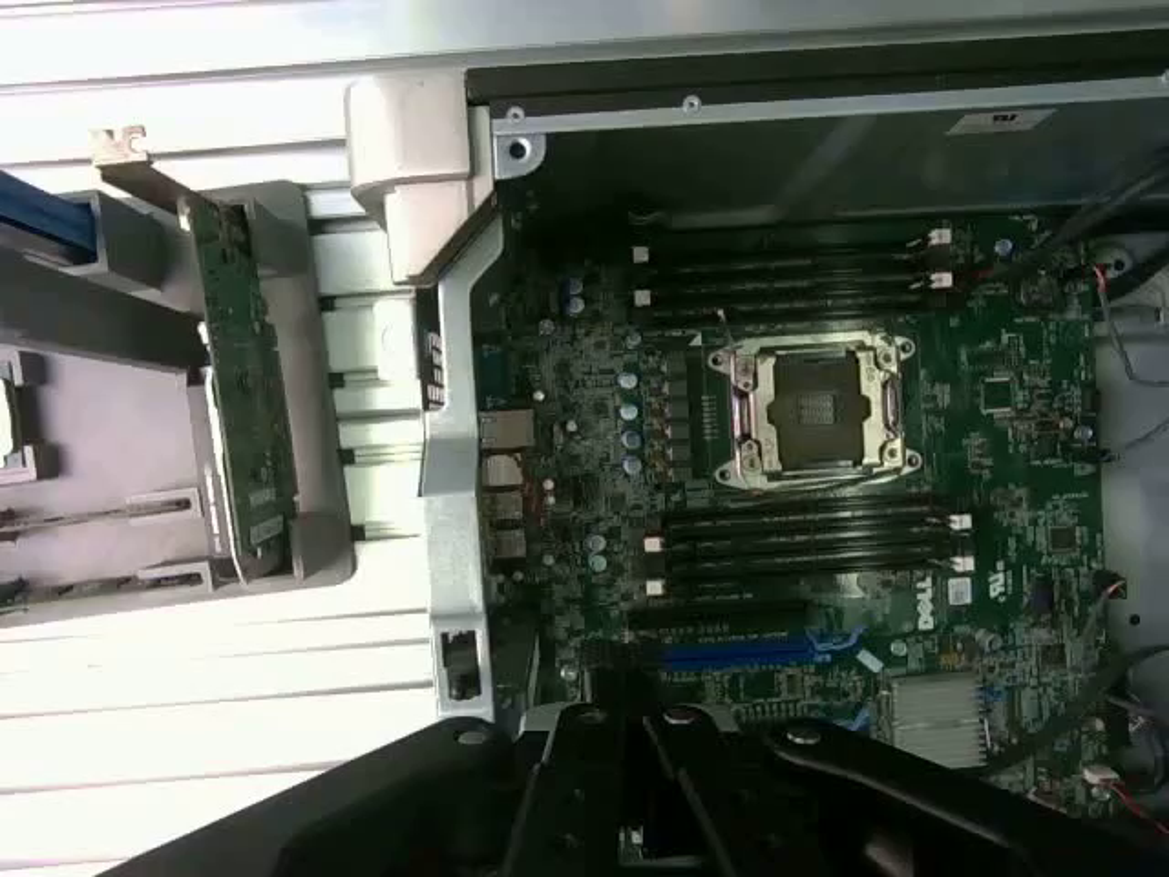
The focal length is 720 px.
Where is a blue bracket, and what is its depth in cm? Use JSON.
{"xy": [59, 223], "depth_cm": 30.3}
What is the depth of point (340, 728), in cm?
37.0
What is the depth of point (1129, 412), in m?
0.372
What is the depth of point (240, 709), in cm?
36.9
